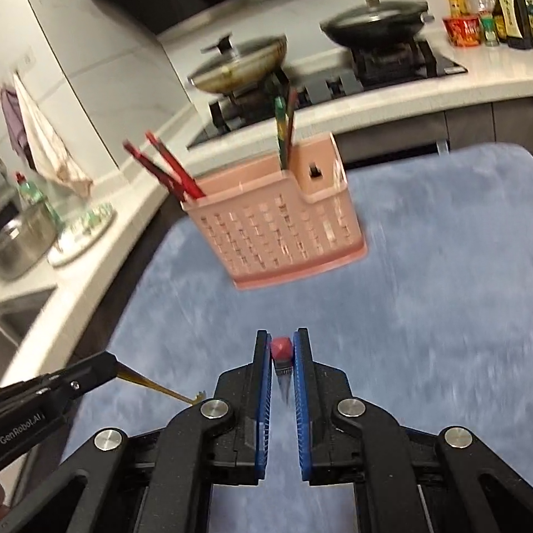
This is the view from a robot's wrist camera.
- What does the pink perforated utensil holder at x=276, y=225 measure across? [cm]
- 17.8 cm
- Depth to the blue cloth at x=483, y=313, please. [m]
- 0.300 m
